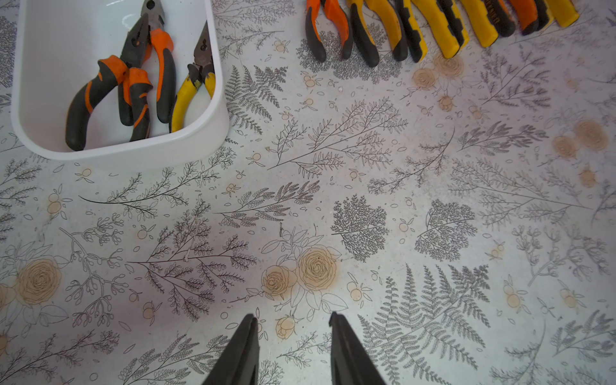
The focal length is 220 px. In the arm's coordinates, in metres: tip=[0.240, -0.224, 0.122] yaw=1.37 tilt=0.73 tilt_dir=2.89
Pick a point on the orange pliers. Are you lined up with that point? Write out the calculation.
Orange pliers: at (334, 13)
Going straight down, the gripper lands at: (295, 291)
Offset right in the picture ≈ 0.044 m
Offset up in the picture ≈ 0.294 m
Picture right, in the arm's axes = (cos(yaw), sin(yaw)) = (cos(1.37), sin(1.37)) = (0.199, 0.980)
Picture up, in the arm's axes = (-sin(yaw), cos(yaw)) = (-0.980, 0.199)
Move = offset right * picture right + offset up * picture up = 0.044 * (0.199, 0.980) + 0.294 * (-0.980, 0.199) = (-0.279, 0.102) m
Target = tip + move = (0.240, -0.224) + (-0.279, 0.102) = (-0.039, -0.122) m
Length of the move = sqrt((-0.279)^2 + 0.102^2) = 0.297 m
Lined up (within 0.02 m)? 0.297 >= 0.02, so no
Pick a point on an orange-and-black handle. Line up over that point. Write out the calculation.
Orange-and-black handle: at (112, 74)
Going straight down, the gripper lands at: (295, 291)
Offset right in the picture ≈ -0.178 m
Offset up in the picture ≈ 0.186 m
Picture right, in the arm's axes = (cos(yaw), sin(yaw)) = (cos(1.37), sin(1.37)) = (0.199, 0.980)
Picture up, in the arm's axes = (-sin(yaw), cos(yaw)) = (-0.980, 0.199)
Move = offset right * picture right + offset up * picture up = -0.178 * (0.199, 0.980) + 0.186 * (-0.980, 0.199) = (-0.218, -0.137) m
Target = tip + move = (0.240, -0.224) + (-0.218, -0.137) = (0.022, -0.361) m
Length of the move = sqrt((-0.218)^2 + (-0.137)^2) = 0.257 m
Already lined up (within 0.02 m)? 0.257 >= 0.02, so no
